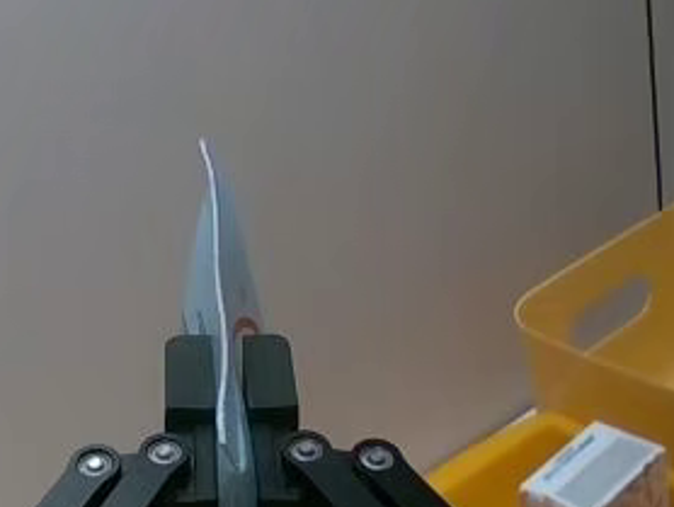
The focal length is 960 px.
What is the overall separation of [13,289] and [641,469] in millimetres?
288

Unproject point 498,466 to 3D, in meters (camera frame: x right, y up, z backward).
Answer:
(0.081, -0.110, -0.523)

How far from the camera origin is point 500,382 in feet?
2.14

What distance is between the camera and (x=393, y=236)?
559 mm

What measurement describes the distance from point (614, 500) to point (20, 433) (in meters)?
0.27

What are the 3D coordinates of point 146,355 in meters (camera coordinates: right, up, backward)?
(-0.095, -0.050, -0.471)

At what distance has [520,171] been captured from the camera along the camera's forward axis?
0.61 m

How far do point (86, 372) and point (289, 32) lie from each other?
19.6 centimetres

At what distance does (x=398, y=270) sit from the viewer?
56.9cm

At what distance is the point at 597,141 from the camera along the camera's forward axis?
0.66 meters

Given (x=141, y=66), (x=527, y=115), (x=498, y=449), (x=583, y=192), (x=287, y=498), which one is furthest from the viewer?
(x=583, y=192)

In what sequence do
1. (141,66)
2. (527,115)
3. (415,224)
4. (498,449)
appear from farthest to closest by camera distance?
(527,115)
(415,224)
(498,449)
(141,66)

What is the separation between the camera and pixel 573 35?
2.019ft

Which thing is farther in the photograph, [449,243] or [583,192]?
[583,192]

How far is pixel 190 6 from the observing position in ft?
1.43

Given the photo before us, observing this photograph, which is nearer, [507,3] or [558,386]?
[558,386]

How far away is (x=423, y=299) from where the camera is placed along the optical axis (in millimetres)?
587

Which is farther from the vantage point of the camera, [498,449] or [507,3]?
[507,3]

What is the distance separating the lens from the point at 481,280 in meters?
0.62

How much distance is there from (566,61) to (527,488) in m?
0.29

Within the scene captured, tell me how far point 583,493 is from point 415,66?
0.779 feet

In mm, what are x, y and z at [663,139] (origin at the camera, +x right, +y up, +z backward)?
(226, 81, -704)

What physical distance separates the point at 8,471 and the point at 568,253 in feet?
1.29
